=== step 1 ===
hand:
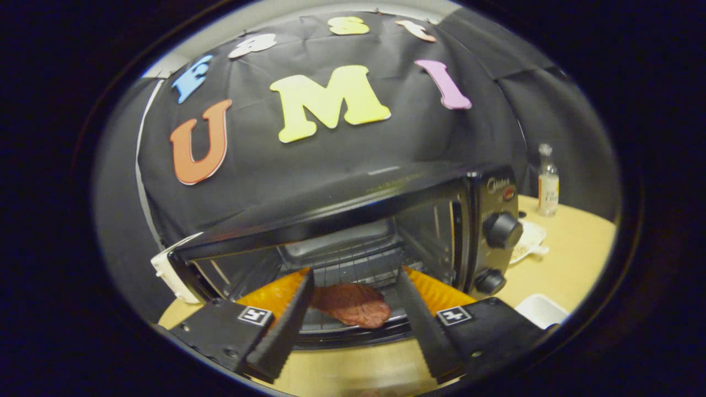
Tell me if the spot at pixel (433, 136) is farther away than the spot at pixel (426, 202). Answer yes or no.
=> Yes
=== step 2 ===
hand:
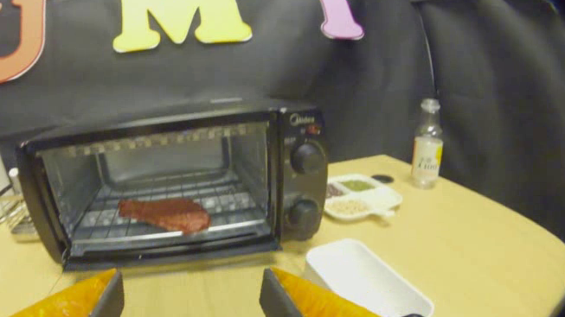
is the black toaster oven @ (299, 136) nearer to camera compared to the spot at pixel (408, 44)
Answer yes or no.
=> Yes
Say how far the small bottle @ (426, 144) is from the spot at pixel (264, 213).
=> 38.0 cm
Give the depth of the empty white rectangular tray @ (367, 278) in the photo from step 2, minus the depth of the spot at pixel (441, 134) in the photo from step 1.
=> -22.0 cm
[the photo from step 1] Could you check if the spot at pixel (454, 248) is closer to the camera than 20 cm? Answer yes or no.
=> Yes
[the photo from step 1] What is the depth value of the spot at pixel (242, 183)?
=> 42.5 cm
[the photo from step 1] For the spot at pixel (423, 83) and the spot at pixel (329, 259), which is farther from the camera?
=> The spot at pixel (423, 83)
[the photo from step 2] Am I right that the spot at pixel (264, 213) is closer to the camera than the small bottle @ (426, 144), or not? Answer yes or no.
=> Yes
